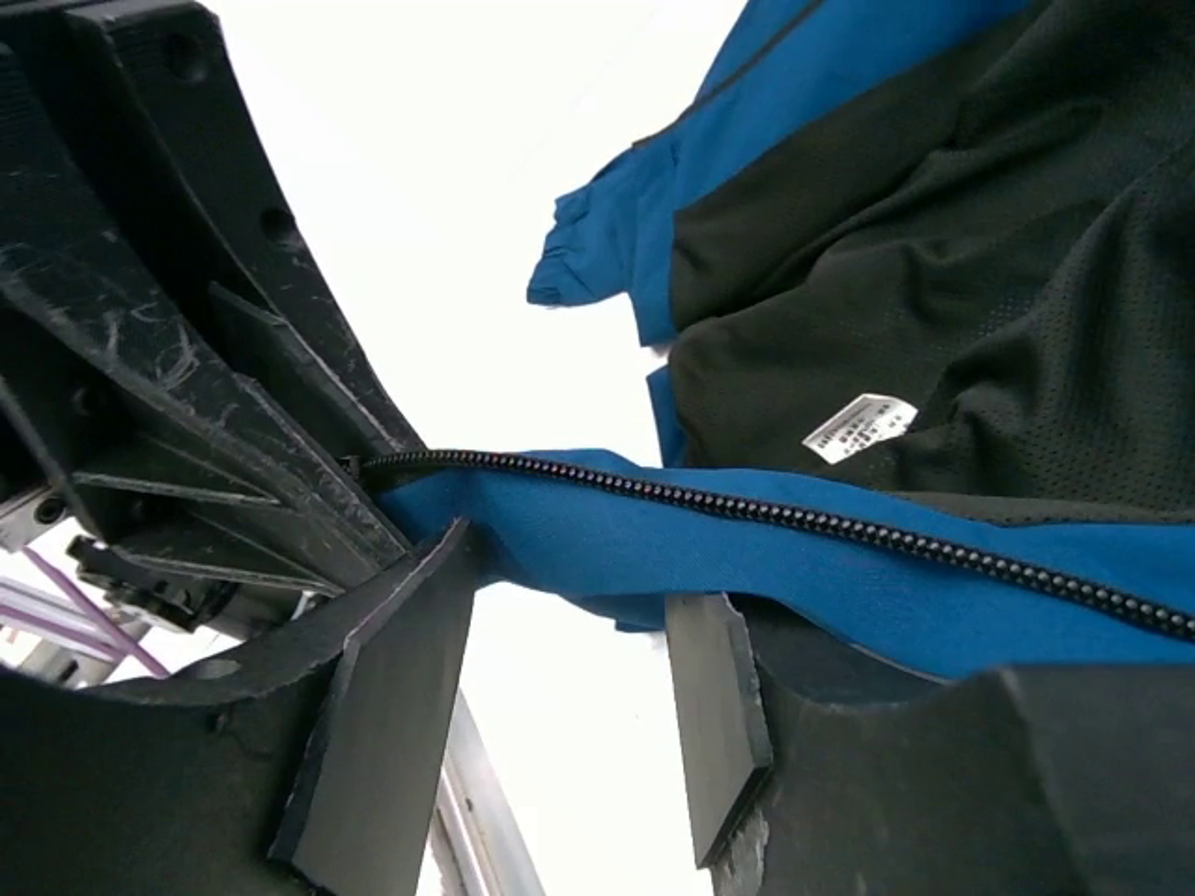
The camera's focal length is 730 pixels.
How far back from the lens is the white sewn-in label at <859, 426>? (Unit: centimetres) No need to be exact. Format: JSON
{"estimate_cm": 27}
